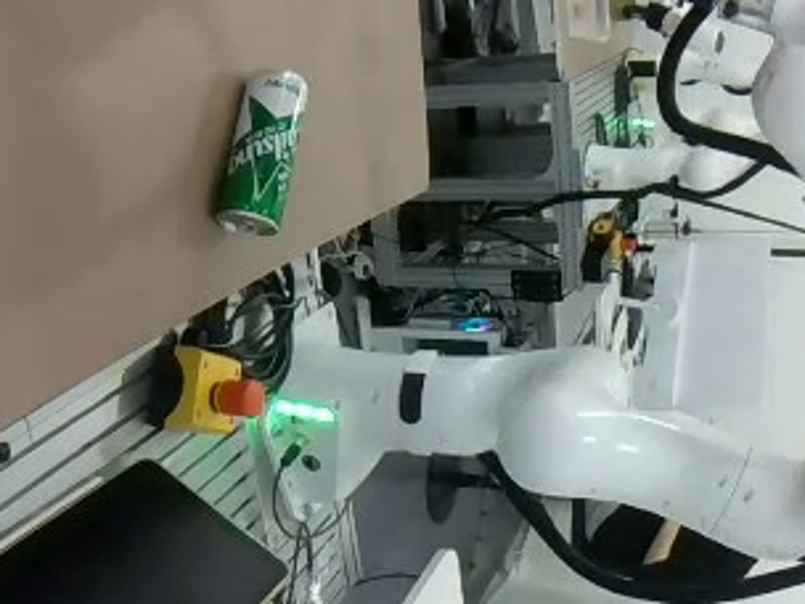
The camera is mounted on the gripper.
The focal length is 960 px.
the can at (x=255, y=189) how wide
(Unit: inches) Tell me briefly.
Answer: Around 2.1 in, I'd say.
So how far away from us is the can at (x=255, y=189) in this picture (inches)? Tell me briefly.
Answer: 28.7 in from the camera.
